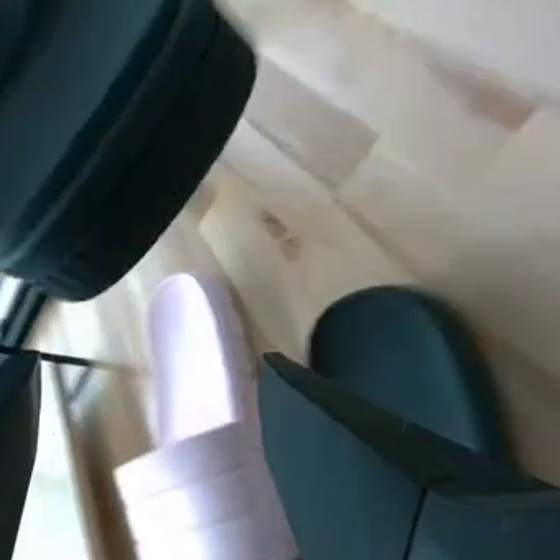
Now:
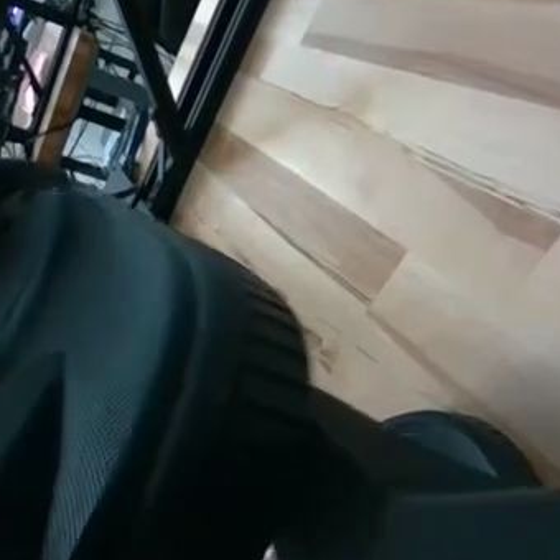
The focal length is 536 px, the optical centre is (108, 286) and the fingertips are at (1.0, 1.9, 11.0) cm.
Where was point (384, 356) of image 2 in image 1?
[344, 240]
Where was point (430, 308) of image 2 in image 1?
[395, 193]
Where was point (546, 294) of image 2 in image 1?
[510, 174]
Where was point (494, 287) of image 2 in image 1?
[460, 169]
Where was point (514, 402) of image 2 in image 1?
[464, 278]
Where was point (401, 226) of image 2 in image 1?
[374, 110]
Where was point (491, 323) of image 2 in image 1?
[453, 205]
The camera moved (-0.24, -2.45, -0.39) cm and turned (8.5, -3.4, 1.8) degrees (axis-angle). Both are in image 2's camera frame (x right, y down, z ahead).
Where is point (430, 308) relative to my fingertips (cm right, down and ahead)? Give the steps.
In image 1: (395, 193)
Lens distortion: small
With the camera's turn undone = (395, 193) rotated by (-8.5, 3.4, -1.8) degrees = (430, 262)
Shift in y = 262 - 308 = -46 px
Pixels from centre = 262 - 286 = -24 px
Depth = (focal length × move down - pixels from centre × move ahead) / shift = (536 × (-2.45) - (-24) × (-0.39)) / (-46) = (-1313.2 - 9.36) / (-46) = -1322.56 / (-46) = 28.8 cm
Right of the camera ≈ 17.5 cm
Down from the camera ≈ 1.2 cm
Offset = (right, down, depth) - fingertips = (17.5, 1.2, 28.8) - (1.0, 1.9, 11.0) = (16.5, -0.7, 17.8) cm
Between the fingers? no
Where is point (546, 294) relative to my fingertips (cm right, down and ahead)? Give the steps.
In image 1: (510, 174)
Lens distortion: small
With the camera's turn undone = (510, 174) rotated by (-8.5, 3.4, -1.8) degrees = (550, 238)
Shift in y = 238 - 294 = -56 px
Pixels from centre = 238 - 286 = -48 px
Depth = (focal length × move down - pixels from centre × move ahead) / shift = (536 × (-2.45) - (-48) × (-0.39)) / (-56) = (-1313.2 - 18.72) / (-56) = -1331.92 / (-56) = 23.8 cm
Right of the camera ≈ 19.7 cm
Down from the camera ≈ 0.3 cm
Offset = (right, down, depth) - fingertips = (19.7, 0.3, 23.8) - (1.0, 1.9, 11.0) = (18.7, -1.6, 12.8) cm
Between the fingers? no
